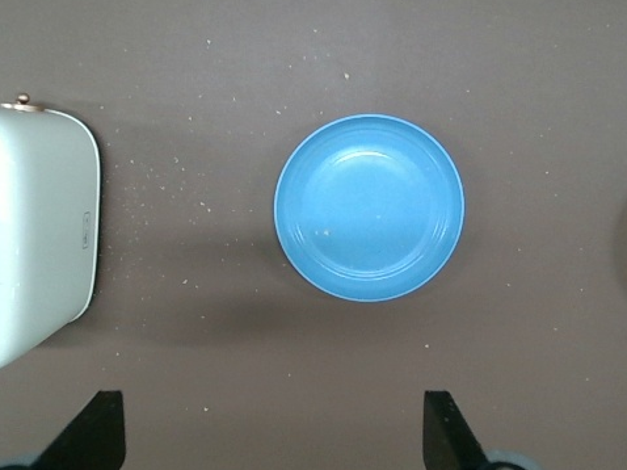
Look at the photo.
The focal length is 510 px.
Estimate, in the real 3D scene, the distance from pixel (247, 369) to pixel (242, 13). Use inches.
15 in

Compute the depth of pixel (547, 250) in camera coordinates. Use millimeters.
568 mm

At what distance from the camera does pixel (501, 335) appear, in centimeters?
59 cm

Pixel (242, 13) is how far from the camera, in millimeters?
516 mm

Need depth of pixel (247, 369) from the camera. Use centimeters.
59 cm

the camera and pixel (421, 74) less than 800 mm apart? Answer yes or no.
yes

